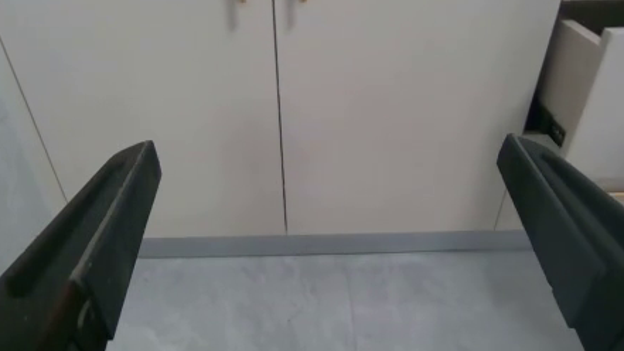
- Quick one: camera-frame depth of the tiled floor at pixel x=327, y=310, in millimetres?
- Around 919 millimetres.
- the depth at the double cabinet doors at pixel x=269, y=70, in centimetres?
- Around 70.5 centimetres.
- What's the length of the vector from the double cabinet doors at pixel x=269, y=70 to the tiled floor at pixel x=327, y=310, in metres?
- Around 0.489 metres.
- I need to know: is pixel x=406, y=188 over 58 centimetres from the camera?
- Yes.
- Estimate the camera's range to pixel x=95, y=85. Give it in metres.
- Around 0.708 metres.
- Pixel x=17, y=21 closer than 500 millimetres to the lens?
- No.
